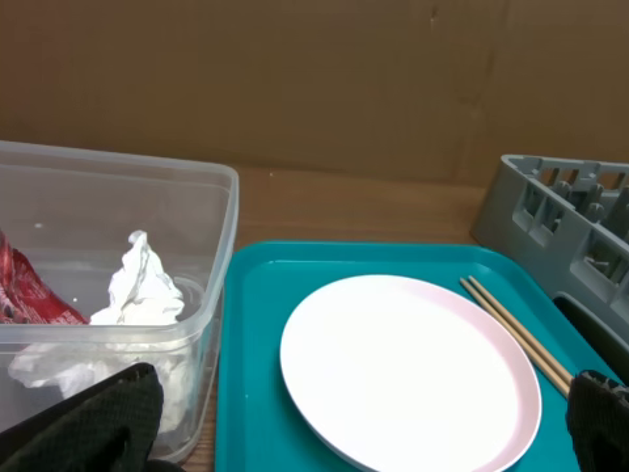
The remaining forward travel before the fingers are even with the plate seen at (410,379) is 0.163 meters.
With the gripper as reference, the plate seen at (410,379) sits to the right.
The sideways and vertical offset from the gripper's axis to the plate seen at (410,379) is 0.033 meters to the right and 0.158 meters down.
